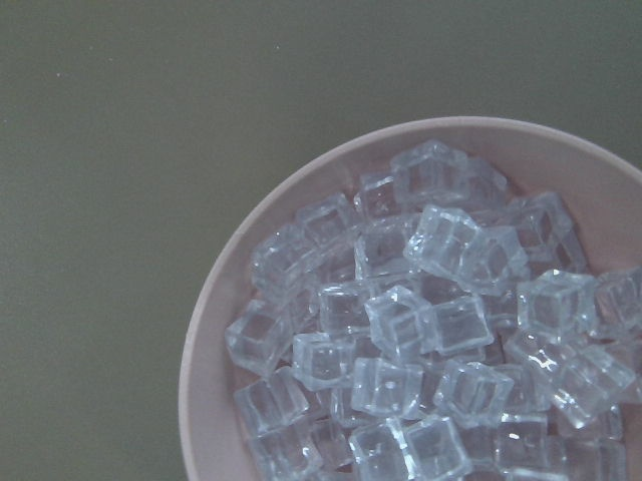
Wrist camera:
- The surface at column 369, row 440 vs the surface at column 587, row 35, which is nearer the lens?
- the surface at column 369, row 440
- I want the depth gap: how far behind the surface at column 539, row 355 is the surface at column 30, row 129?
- ~8.0 centimeters
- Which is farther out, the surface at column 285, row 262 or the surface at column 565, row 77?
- the surface at column 565, row 77
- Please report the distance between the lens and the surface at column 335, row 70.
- ~26.1 centimeters
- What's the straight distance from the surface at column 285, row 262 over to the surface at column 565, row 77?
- ~18.6 centimeters
